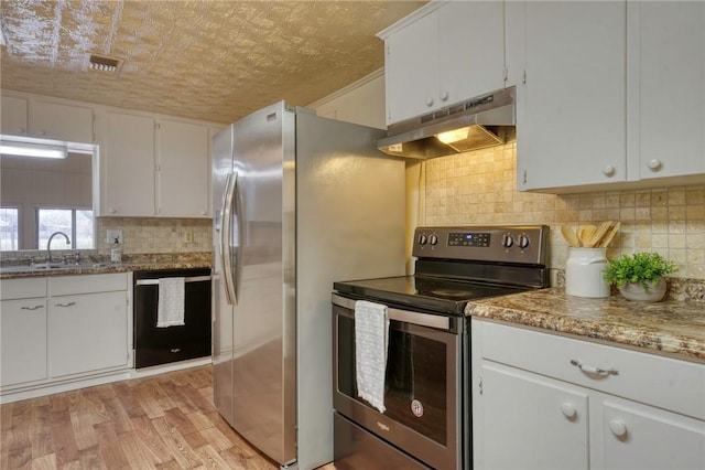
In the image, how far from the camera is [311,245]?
1913mm

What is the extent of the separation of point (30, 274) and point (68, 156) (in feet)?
4.39

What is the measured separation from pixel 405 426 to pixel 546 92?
1392 mm

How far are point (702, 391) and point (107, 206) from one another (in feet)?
12.7

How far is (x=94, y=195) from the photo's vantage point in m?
3.58

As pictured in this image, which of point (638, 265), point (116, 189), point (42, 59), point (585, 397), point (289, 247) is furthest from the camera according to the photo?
point (116, 189)

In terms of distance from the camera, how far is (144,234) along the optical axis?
12.4 ft

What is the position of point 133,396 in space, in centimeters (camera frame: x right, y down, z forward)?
(-157, 116, 281)

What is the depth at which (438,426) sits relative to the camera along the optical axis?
1.43 metres

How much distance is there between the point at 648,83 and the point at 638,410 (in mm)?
960

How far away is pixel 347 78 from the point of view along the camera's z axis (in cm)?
279

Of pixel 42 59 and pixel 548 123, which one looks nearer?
pixel 548 123

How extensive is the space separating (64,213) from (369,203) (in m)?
3.07

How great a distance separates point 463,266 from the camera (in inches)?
79.6

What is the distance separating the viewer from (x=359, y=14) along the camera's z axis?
1984 millimetres

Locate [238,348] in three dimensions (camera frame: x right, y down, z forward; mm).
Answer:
(-635, 629, 2182)

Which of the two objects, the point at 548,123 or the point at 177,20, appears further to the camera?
the point at 177,20

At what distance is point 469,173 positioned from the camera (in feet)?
7.02

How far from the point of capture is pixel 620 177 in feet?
4.25

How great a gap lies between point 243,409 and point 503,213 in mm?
1736

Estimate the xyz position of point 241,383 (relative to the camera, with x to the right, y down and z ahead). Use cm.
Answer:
(-61, 82, 216)

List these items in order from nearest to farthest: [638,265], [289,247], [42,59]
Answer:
[638,265] → [289,247] → [42,59]

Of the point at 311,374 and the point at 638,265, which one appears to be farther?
the point at 311,374
